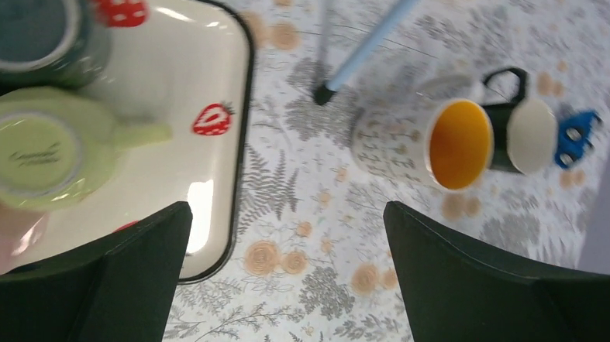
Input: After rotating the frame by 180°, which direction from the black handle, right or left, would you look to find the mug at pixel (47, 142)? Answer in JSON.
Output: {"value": "right"}
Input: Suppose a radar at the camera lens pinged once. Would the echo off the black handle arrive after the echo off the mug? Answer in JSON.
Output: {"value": "yes"}
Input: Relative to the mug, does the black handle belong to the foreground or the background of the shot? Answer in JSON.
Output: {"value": "the background"}
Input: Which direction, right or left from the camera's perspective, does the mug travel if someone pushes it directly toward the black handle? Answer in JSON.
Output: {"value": "right"}
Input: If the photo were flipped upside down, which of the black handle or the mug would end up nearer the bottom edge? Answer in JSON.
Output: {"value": "the black handle"}
